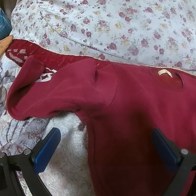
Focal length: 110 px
Operator: Compare the depth of the spot at pixel (x=115, y=53) and the bed cover seen at (x=20, y=130). Which is farther?
Robot: The spot at pixel (x=115, y=53), it's more distant.
Operator: Can you measure the spot at pixel (x=89, y=142) to the bed cover seen at (x=20, y=130), in centimetres?
Robot: approx 12.6 centimetres
Operator: Is distance camera to the spot at pixel (x=106, y=100) smaller than 20 centimetres?
Robot: Yep
